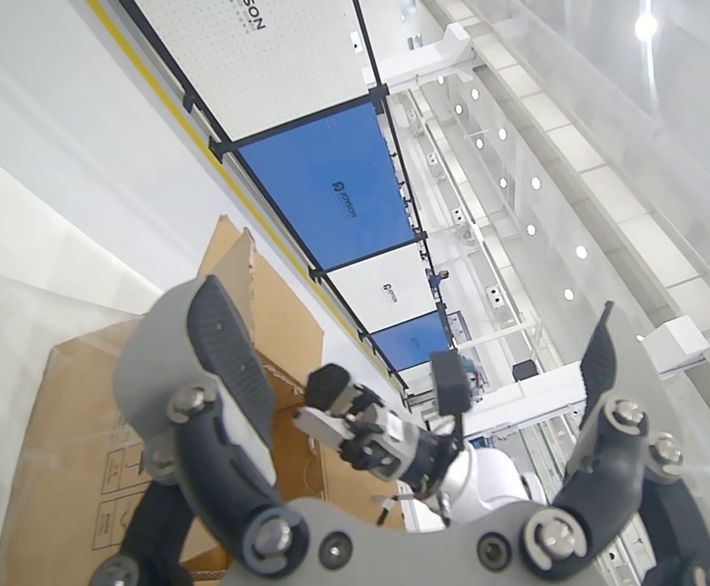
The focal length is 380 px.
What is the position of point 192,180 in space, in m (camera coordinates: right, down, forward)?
(-0.891, -0.625, 2.201)

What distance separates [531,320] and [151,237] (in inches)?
283.64

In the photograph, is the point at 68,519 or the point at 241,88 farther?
the point at 241,88

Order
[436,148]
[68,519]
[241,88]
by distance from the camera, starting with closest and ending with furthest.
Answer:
[68,519]
[241,88]
[436,148]

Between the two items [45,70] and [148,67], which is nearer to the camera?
[45,70]

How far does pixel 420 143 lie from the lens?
7988 millimetres

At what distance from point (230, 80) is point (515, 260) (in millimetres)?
6803

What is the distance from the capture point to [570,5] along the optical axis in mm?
5215

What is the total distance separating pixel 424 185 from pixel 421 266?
14.236 ft

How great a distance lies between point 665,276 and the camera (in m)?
4.561

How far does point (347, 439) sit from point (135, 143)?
6.266 feet

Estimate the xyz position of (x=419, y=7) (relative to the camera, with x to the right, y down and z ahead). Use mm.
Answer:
(1263, -5826, 7290)

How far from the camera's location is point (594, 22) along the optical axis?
492.1 centimetres

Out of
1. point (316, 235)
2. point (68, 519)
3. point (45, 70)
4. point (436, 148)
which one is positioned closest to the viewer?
point (68, 519)

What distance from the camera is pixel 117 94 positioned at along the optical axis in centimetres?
177.9

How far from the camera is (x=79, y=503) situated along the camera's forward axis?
334 mm

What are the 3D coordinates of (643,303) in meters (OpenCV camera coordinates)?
(4.593, 0.174, 5.353)

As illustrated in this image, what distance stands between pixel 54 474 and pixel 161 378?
1.224 feet

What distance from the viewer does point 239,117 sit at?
8.117 feet

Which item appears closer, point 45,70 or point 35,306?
point 35,306

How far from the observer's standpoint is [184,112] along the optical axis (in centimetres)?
233.3

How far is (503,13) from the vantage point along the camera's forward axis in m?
6.577

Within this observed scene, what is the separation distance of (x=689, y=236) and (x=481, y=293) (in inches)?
145.45
